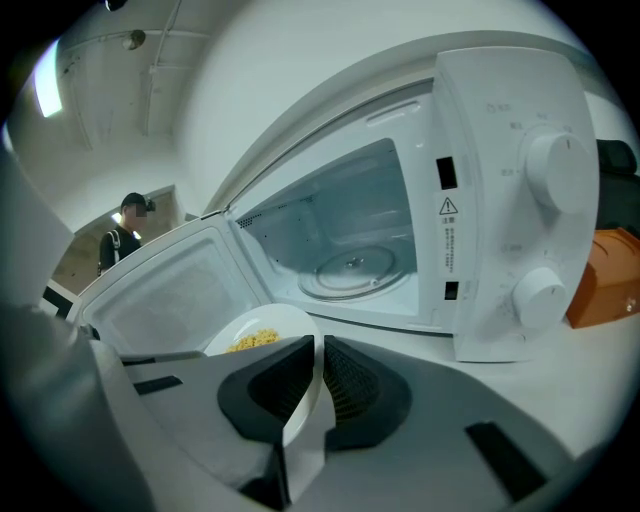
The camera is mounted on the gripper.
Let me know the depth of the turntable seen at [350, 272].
30.0 centimeters.
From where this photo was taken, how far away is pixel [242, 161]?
Close to 99.9 centimeters.
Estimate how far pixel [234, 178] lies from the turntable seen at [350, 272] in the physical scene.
They're about 152.4 centimeters apart.
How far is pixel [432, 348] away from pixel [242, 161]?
144.4 centimeters
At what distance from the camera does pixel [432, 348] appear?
Depth: 14.6 centimeters.
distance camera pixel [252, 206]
Around 21.3 centimeters.
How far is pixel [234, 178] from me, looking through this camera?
124.1 centimeters, roughly.
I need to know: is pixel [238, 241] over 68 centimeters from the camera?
No.
